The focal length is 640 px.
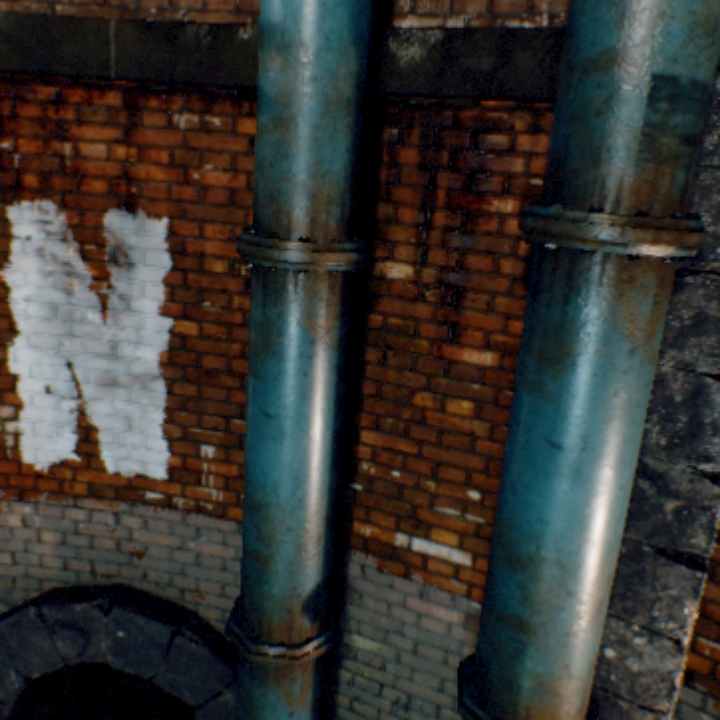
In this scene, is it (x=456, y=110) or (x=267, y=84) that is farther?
(x=456, y=110)

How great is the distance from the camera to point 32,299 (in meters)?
3.67

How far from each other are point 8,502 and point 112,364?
1.19 meters

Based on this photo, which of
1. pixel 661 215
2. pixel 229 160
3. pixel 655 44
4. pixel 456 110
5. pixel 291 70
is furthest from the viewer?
pixel 229 160

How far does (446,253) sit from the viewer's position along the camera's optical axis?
10.0 ft

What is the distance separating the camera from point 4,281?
144 inches

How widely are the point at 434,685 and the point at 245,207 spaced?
2857 mm

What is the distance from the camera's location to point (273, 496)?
3.02 metres

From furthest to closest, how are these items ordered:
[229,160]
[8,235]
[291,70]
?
[8,235] > [229,160] > [291,70]

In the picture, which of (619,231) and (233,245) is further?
(233,245)

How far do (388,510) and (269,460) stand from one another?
34.3 inches

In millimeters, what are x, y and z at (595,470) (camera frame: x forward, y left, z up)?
(2385, -881, -408)

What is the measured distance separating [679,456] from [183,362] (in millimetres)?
2561

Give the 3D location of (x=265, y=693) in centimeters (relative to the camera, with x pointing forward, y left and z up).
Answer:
(335, 49, -171)

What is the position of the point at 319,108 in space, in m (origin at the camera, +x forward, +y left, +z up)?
(2.52, 0.16, 1.01)

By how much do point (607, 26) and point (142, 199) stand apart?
244 centimetres

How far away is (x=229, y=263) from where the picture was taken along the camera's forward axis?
3.43 m

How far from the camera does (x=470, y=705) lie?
287 cm

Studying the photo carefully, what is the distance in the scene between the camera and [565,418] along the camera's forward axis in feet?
7.72

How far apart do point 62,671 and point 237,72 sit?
3903mm

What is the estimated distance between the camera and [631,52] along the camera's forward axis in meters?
1.99

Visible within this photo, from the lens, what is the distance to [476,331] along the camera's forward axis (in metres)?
3.09

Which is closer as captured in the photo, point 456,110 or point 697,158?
point 697,158
